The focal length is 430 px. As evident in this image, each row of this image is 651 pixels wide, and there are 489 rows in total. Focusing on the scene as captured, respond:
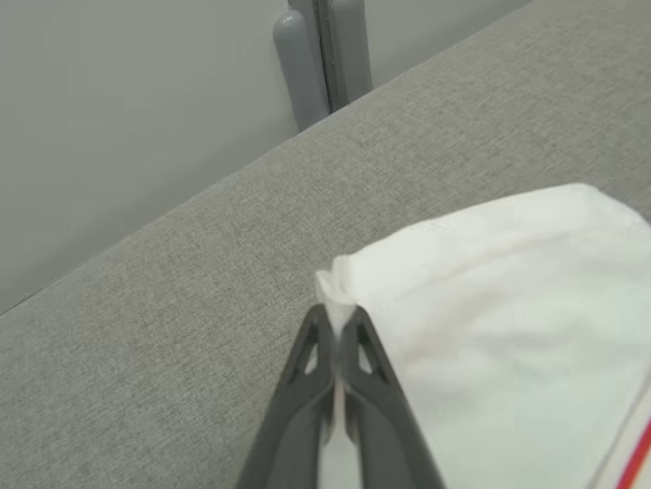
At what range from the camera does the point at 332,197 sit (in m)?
0.182

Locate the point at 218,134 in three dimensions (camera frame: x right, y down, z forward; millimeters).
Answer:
(-123, -127, 512)

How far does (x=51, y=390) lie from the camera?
153 mm

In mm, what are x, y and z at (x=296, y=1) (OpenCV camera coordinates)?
(-28, -248, 455)

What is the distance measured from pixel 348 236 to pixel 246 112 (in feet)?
1.263

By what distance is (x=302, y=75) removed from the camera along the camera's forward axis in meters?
0.503

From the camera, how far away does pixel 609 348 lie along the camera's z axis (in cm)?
12.6

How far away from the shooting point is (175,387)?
14.5 cm

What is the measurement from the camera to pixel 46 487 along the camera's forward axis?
0.133 m

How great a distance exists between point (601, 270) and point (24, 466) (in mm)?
211

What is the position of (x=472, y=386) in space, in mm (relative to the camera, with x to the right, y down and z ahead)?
(46, 44, 126)

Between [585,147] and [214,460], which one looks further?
[585,147]

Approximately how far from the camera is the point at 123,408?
14.4 cm

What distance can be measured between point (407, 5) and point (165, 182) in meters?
0.355

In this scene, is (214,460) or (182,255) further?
(182,255)

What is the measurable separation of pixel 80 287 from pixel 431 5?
526mm

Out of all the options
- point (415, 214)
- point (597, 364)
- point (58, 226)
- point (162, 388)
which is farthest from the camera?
point (58, 226)

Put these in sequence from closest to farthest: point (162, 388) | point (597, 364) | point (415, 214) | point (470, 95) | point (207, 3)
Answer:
1. point (597, 364)
2. point (162, 388)
3. point (415, 214)
4. point (470, 95)
5. point (207, 3)

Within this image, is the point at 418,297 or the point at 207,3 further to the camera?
the point at 207,3

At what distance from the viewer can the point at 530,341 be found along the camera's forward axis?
0.423ft

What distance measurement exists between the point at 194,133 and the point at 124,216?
0.129 m

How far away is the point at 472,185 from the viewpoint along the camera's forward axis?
0.173m

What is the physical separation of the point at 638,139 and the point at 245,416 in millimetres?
193
